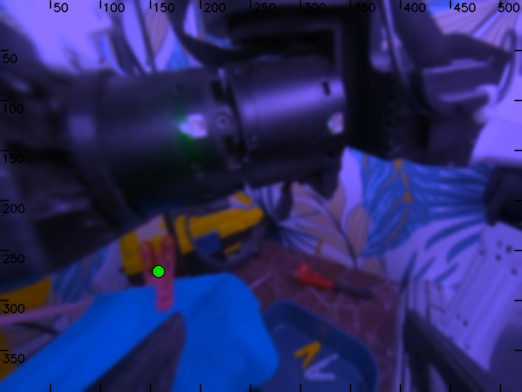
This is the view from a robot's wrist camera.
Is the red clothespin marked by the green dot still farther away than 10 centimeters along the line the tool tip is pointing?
No

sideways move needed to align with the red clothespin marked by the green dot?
Left by 11.0 centimeters

